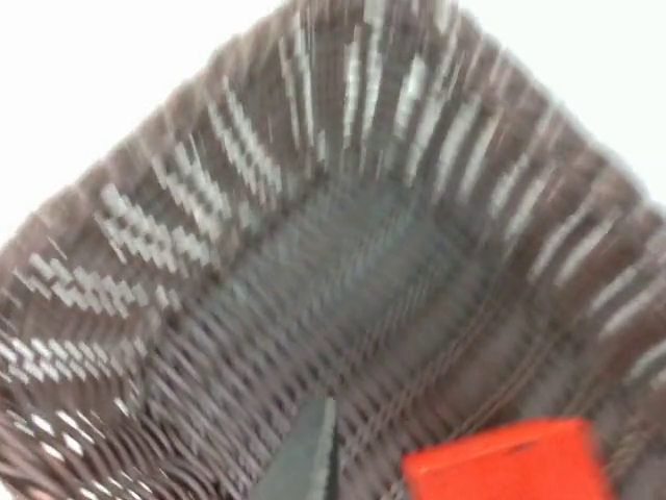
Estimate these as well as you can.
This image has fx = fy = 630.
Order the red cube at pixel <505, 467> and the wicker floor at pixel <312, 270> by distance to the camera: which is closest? The red cube.
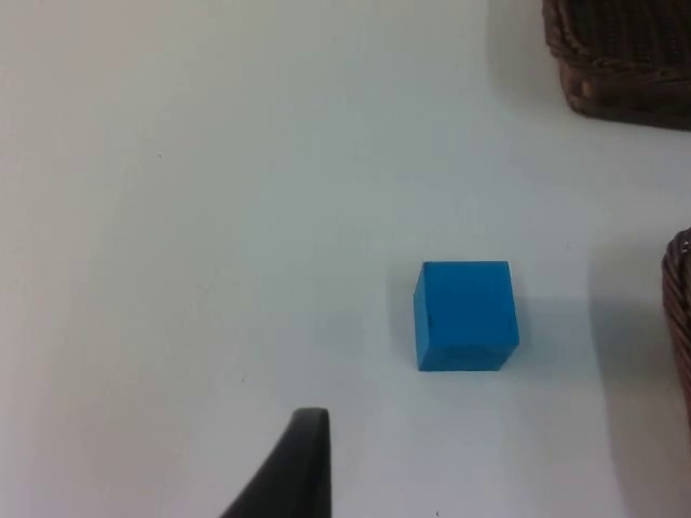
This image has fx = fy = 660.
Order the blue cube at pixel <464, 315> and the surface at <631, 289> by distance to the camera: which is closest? The blue cube at pixel <464, 315>.
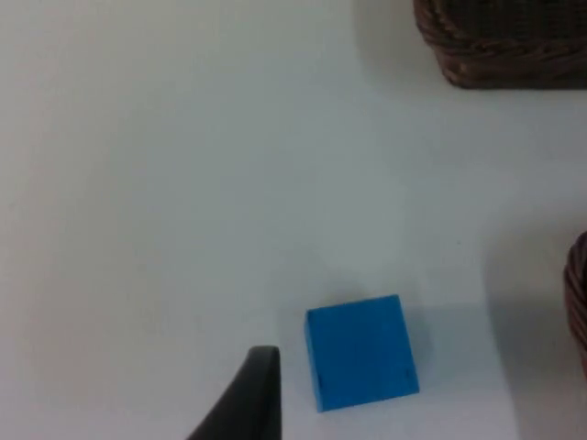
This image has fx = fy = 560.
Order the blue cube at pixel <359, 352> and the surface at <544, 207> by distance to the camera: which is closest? The blue cube at pixel <359, 352>.
